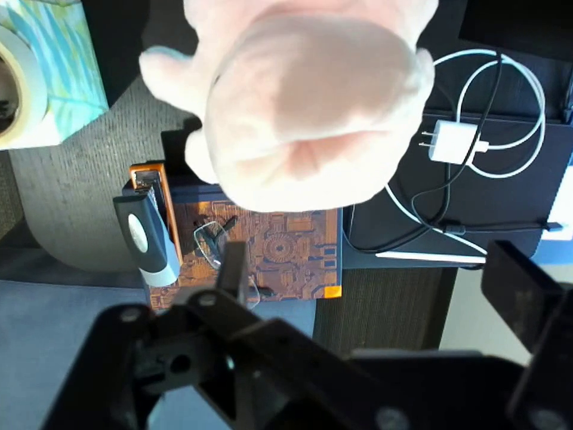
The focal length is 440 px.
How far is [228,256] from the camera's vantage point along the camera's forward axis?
0.141m

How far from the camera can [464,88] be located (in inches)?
18.92

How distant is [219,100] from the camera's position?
199 millimetres

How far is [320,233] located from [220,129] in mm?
317

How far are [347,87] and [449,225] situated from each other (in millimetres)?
400

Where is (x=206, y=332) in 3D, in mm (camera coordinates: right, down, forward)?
(-20, 29, 107)

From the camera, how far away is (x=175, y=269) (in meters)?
0.450

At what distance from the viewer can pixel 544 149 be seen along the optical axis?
511mm

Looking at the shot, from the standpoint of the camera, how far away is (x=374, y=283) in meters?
1.470

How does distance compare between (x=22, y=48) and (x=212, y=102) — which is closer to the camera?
(x=212, y=102)

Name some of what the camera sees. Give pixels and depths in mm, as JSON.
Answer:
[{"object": "circuit-patterned book", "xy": [285, 250], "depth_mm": 506}, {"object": "white charger", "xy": [455, 143], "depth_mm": 475}, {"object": "plush", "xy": [314, 113], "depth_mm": 183}]

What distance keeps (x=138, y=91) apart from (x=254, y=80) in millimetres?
327

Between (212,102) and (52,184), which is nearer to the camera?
(212,102)

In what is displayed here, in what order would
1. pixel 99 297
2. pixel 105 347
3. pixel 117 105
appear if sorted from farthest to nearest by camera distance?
pixel 99 297 > pixel 117 105 > pixel 105 347

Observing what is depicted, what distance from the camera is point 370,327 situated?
155.6 cm

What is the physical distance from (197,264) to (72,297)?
560 millimetres

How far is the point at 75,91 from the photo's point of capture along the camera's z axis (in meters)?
0.392

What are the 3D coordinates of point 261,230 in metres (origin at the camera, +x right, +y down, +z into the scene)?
(-0.028, 0.017, 0.493)
